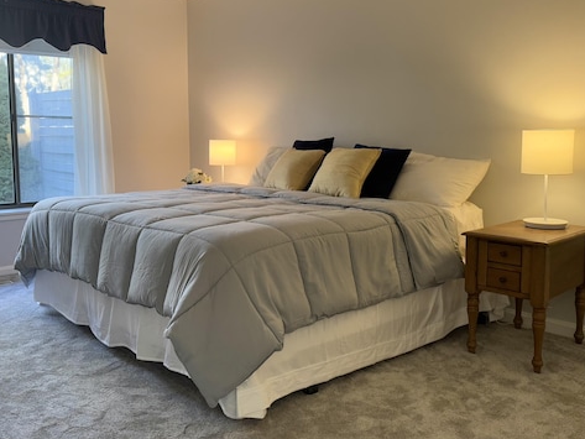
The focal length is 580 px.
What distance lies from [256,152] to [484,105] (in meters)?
2.14

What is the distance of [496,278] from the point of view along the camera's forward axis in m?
2.89

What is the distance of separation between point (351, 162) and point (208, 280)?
1.70 meters

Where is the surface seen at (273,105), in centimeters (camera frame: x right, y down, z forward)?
(-16, -97, 489)

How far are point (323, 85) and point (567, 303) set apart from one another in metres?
2.26

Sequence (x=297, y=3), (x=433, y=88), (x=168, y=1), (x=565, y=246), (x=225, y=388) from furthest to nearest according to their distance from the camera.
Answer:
1. (x=168, y=1)
2. (x=297, y=3)
3. (x=433, y=88)
4. (x=565, y=246)
5. (x=225, y=388)

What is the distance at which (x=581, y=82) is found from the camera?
3.15 metres

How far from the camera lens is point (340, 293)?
2562 mm

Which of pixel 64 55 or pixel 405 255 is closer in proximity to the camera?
pixel 405 255

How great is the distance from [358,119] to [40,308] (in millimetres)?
2542

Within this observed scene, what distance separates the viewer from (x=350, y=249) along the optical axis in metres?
2.67

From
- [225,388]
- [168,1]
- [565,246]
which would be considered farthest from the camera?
[168,1]

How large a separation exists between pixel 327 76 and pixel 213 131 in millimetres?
1566

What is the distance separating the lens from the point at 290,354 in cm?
245

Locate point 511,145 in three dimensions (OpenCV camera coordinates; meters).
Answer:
(1.27, -0.43, 3.44)

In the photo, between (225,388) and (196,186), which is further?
(196,186)

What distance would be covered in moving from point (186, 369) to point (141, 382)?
45cm

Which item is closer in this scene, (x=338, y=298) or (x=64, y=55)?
(x=338, y=298)

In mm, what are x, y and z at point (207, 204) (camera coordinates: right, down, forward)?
(-474, -83, 3187)

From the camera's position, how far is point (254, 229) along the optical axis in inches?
96.6

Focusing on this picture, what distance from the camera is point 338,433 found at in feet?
7.23

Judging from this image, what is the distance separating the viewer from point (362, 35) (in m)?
4.13

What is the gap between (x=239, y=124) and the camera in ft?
17.2
